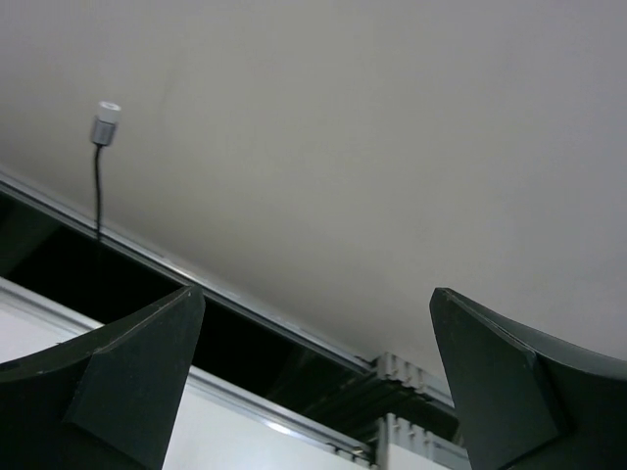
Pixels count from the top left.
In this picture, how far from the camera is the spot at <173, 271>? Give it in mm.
612 mm.
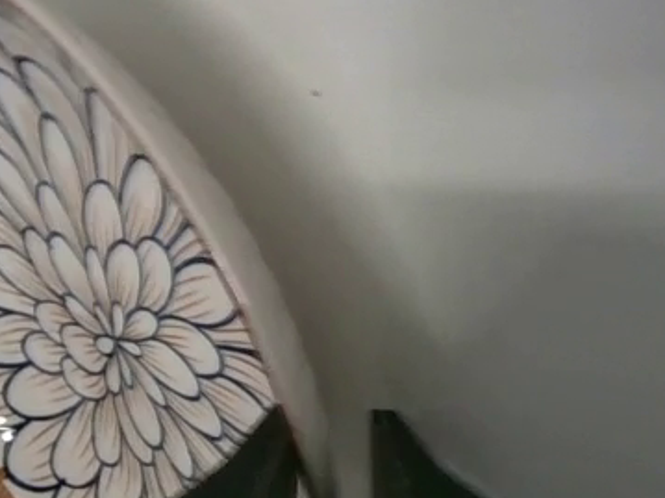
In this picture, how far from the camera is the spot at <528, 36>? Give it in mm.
106 mm.
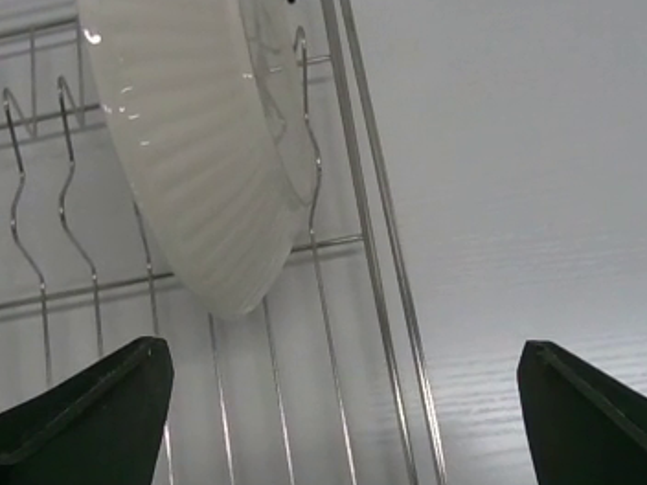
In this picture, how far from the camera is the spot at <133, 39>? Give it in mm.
224 mm.
